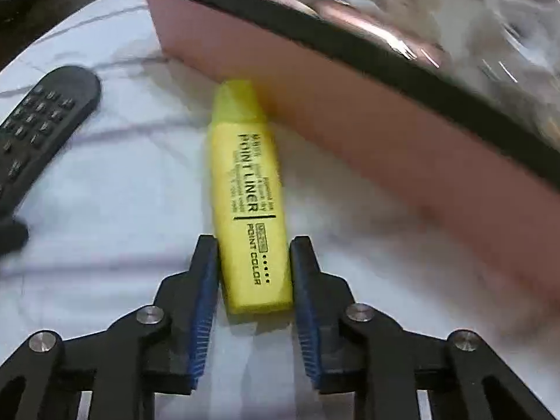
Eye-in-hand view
In the depth comparison of the remote and the yellow highlighter, the closer one is the yellow highlighter.
Side to side, the width of the yellow highlighter is about 23 millimeters.
